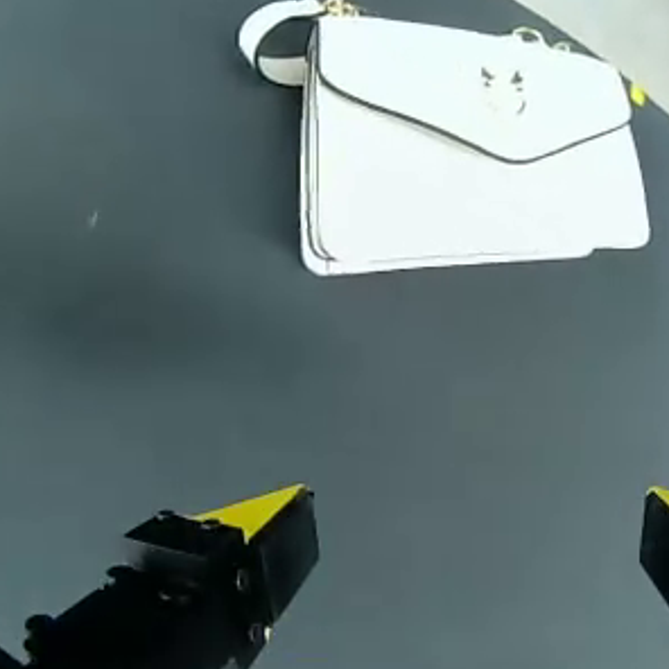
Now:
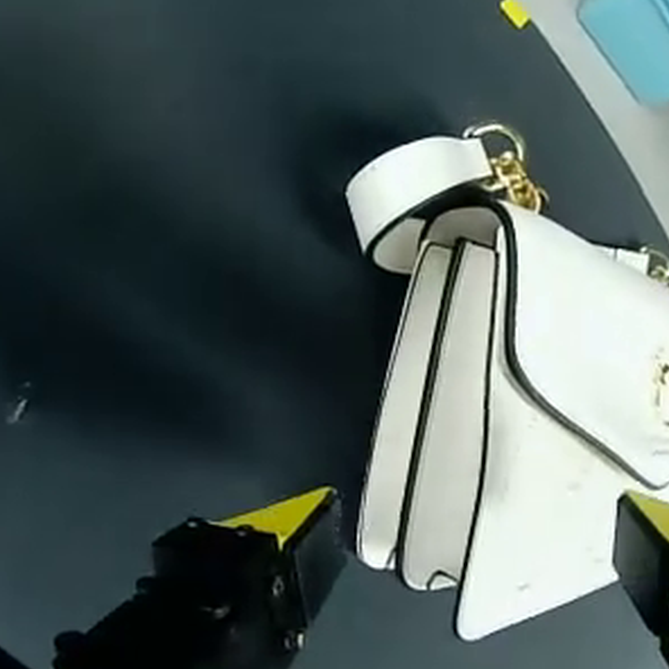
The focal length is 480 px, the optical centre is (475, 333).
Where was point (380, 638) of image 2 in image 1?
[350, 359]
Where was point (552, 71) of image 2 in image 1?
out of view
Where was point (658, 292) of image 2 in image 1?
[471, 34]
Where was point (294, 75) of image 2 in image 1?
[209, 17]
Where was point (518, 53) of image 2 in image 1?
out of view
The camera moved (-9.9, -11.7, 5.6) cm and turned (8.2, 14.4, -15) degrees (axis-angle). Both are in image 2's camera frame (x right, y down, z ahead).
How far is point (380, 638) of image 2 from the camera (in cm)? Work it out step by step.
Same point in image 1: (350, 359)
Lens distortion: too large to triangulate
Depth ≈ 18.5 cm
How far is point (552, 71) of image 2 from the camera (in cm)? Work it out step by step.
Same point in image 1: out of view, so can't triangulate
Depth ≈ 23.0 cm
